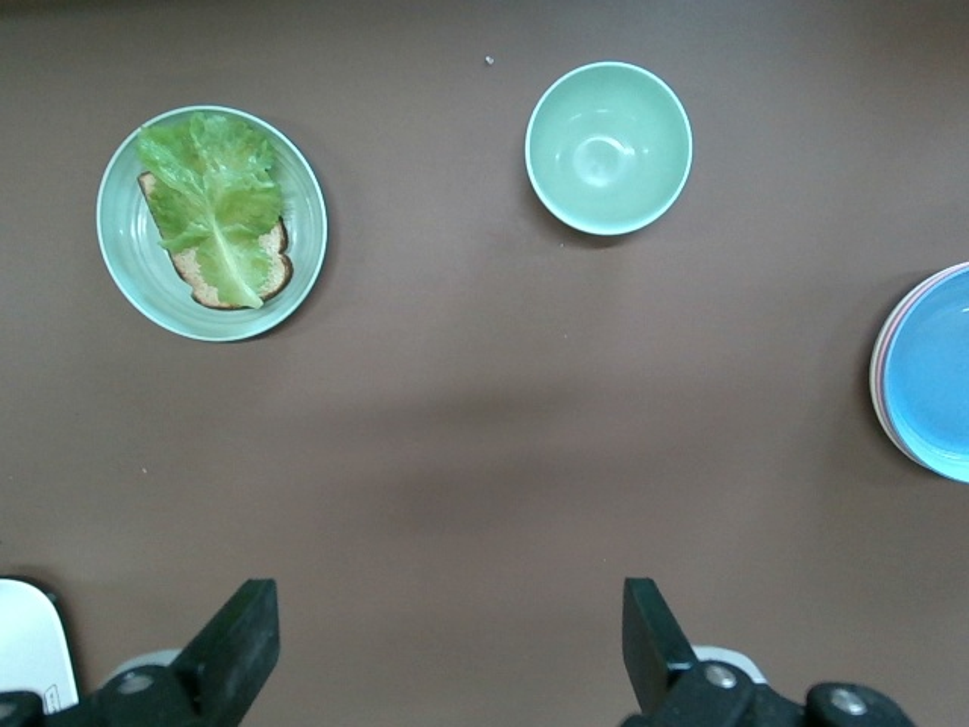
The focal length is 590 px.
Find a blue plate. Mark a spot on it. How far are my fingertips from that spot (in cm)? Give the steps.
Where the fingertips would meet: pixel (452, 591), depth ≈ 16.4 cm
Blue plate: pixel (930, 371), depth ≈ 53.9 cm
Ahead = object depth - fingertip depth = 53.9 - 16.4 = 37.5 cm
Right of the fingertips ≈ 42.0 cm
Down from the fingertips ≈ -6.1 cm
Straight-line distance = sqrt(ahead^2 + right^2 + down^2) = sqrt(37.5^2 + 42.0^2 + (-6.1)^2) = 56.6 cm
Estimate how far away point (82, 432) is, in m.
0.550
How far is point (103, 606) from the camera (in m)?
0.572
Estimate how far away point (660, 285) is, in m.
0.534
